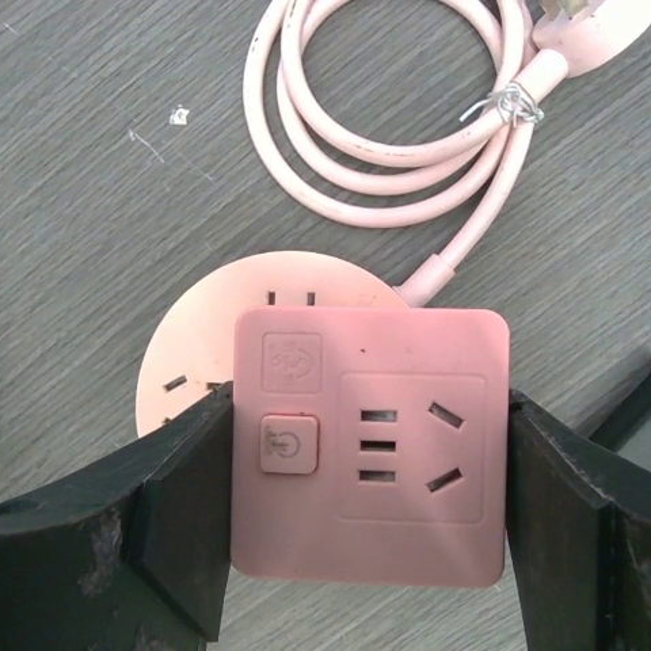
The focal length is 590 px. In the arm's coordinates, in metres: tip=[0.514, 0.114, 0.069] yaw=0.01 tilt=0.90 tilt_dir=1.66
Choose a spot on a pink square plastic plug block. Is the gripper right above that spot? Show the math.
Pink square plastic plug block: at (369, 387)
Spot straight below the gripper: (372, 403)
Offset right in the picture ≈ 0.002 m
Offset up in the picture ≈ 0.006 m
Picture right, in the arm's axes = (cos(yaw), sin(yaw)) = (cos(0.01), sin(0.01)) = (1.000, 0.010)
Picture up, in the arm's axes = (-sin(yaw), cos(yaw)) = (-0.010, 1.000)
Move = offset right × picture right + offset up × picture up = 0.002 × (1.000, 0.010) + 0.006 × (-0.010, 1.000) = (0.002, 0.006) m
Target = tip + move = (0.514, 0.114) + (0.002, 0.006) = (0.516, 0.120) m
Distance to move = √(0.002² + 0.006²) = 0.006 m
Lined up (within 0.02 m)? 0.006 < 0.02, so yes
